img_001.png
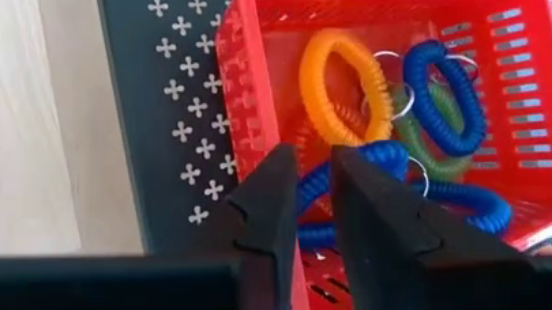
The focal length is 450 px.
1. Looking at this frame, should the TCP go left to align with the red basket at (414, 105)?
No.
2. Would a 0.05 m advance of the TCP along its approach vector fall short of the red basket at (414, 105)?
Yes.
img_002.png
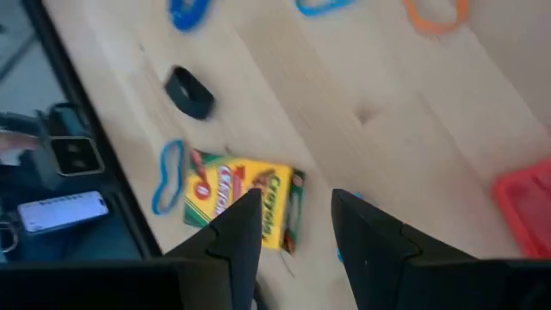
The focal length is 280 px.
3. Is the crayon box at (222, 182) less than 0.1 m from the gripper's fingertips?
No.
